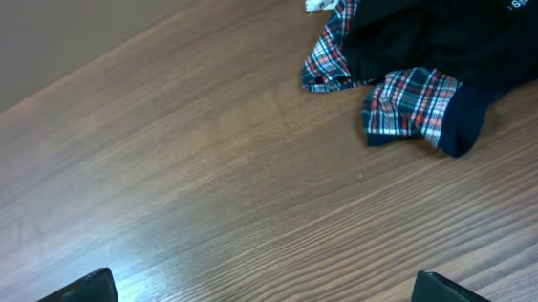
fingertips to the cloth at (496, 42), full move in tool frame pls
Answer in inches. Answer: right 10.3 in, up 2.3 in, forward 12.6 in
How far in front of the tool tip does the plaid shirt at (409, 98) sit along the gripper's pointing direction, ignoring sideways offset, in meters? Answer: 0.305 m
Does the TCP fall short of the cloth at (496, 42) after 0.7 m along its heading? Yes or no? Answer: no
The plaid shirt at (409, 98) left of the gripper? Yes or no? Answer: no
